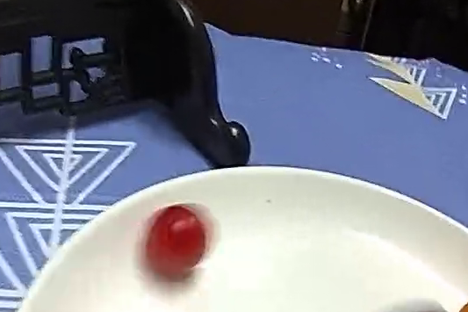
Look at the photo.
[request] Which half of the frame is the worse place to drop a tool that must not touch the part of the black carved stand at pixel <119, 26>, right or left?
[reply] Left.
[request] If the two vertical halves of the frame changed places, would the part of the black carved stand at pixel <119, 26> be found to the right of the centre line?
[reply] Yes.
